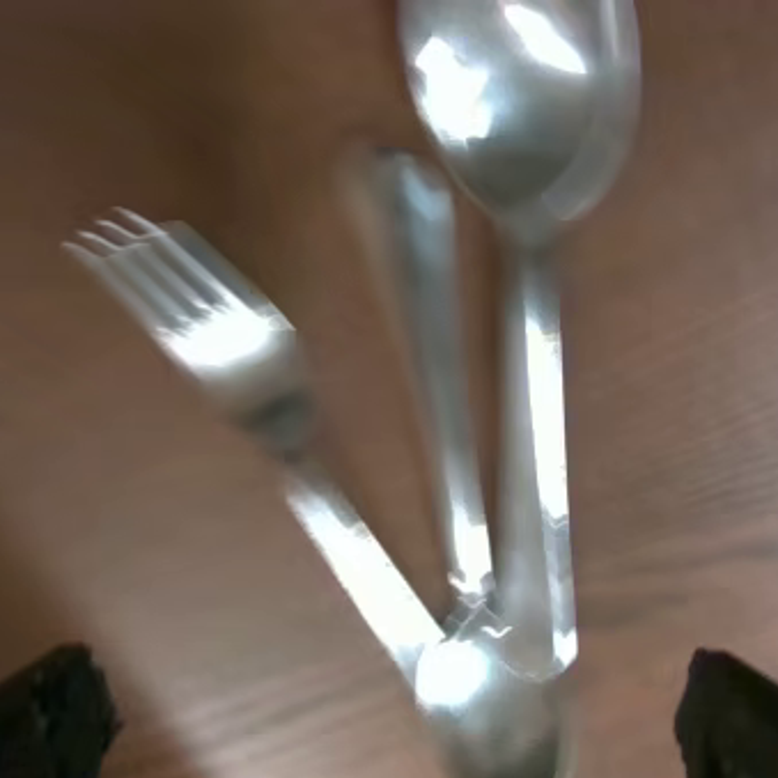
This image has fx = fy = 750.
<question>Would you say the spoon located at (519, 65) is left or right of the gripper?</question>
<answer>Hmm, right.</answer>
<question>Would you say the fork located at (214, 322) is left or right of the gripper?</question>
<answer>Hmm, left.</answer>
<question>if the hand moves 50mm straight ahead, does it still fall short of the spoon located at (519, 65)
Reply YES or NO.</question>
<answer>YES.</answer>
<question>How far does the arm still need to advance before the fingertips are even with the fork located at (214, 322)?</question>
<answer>Approx. 0.125m.</answer>
